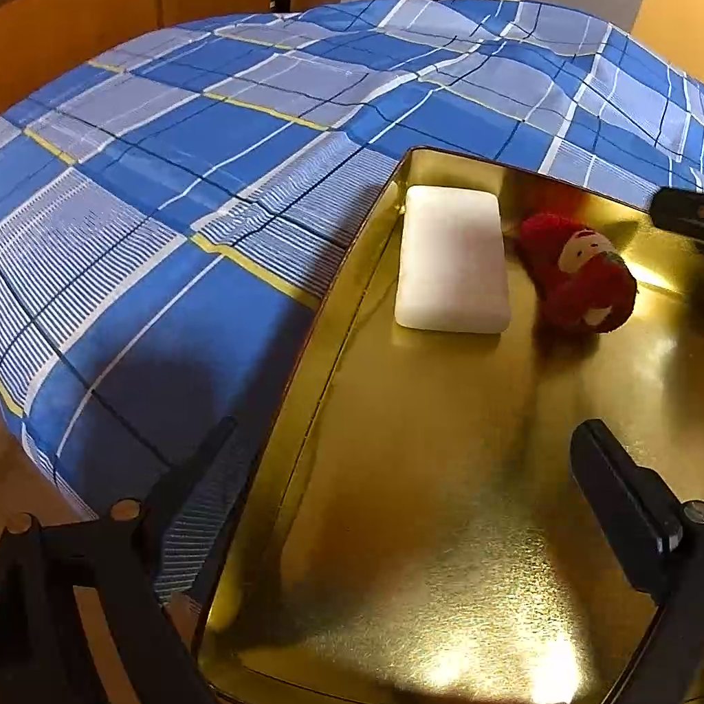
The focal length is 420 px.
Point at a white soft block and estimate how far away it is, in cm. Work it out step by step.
Pixel: (454, 261)
Edge pixels: (399, 255), (506, 264)
Span in the image = sqrt((506 - 399)^2 + (264 - 255)^2) = 107 px
Real span: about 5.8 cm
Depth = focal length * real span / span in the image = 420 * 5.8 / 107 = 22.8 cm
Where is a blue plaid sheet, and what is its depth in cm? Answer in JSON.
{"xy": [174, 179], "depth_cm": 26.9}
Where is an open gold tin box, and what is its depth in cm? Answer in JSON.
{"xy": [483, 510], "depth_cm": 16.3}
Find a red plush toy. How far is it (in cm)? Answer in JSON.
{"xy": [579, 275], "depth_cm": 20.5}
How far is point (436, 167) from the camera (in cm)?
25.4
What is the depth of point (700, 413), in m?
0.21
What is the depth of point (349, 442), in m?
0.17
